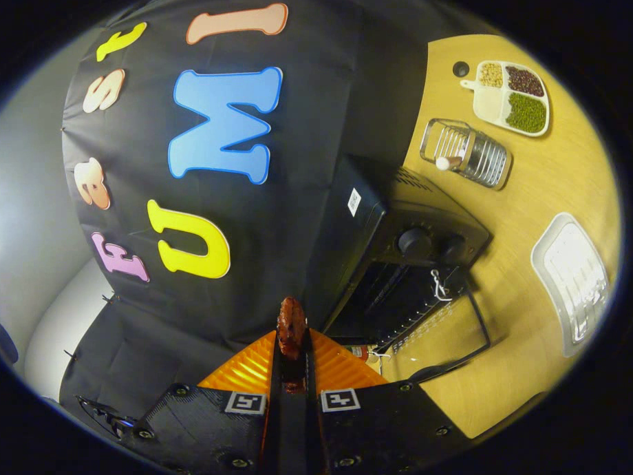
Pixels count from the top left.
(1) Which is the more faraway one, the spot at (143, 370) or the spot at (142, 188)?
Solution: The spot at (143, 370)
(2) What's the distance between the spot at (333, 104) and the spot at (213, 292)?
Solution: 812 millimeters
(3) Tell which is farther away: the spot at (333, 104) or the spot at (213, 292).
Solution: The spot at (213, 292)
(4) Given 200 millimeters, is the spot at (390, 148) nearer the camera than that? Answer yes or no.
Solution: No
